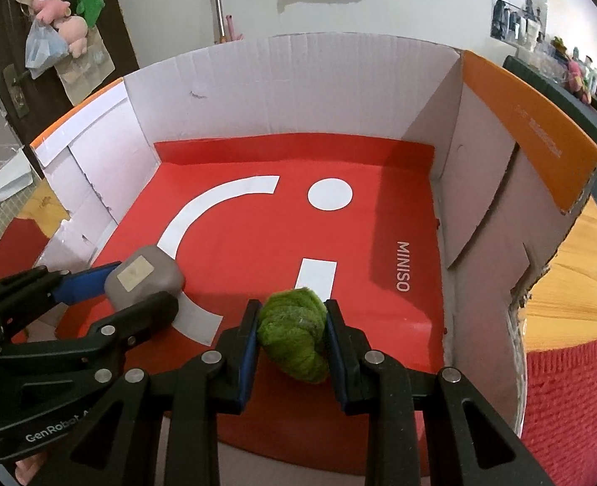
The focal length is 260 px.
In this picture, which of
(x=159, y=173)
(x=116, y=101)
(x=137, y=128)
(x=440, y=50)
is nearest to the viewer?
(x=440, y=50)

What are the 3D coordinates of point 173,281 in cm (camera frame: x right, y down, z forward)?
(-7.1, 2.2, 13.3)

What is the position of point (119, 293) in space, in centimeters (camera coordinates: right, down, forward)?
(-10.4, 3.0, 12.3)

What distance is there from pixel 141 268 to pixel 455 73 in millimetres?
230

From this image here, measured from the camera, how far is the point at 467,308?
10.8cm

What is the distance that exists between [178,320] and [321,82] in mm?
178

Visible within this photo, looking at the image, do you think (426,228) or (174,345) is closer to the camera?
(174,345)

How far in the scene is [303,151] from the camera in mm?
197

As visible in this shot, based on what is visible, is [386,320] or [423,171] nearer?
[386,320]

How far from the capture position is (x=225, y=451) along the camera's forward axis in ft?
0.28

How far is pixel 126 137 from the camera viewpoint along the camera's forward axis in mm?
187

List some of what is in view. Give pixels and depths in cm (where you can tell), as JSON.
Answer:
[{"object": "red cloth", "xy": [573, 389]}, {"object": "green fuzzy ball", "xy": [295, 337], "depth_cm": 9.4}, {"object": "grey case", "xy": [144, 279], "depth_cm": 12.8}]

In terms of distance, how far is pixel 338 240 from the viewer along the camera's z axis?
0.16 metres

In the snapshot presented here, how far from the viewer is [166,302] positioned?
0.12m

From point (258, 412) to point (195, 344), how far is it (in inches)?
1.98

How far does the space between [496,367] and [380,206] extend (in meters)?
0.13

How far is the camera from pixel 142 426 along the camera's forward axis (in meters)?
0.05

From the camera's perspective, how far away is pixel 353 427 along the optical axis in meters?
0.09
